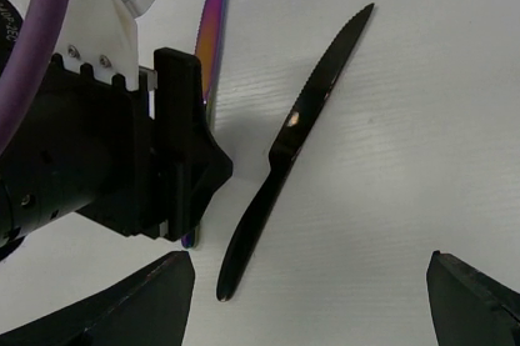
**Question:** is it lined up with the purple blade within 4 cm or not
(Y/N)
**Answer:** N

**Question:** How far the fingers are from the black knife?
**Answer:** 18.1 cm

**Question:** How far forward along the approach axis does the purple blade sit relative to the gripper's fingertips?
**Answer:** 23.7 cm

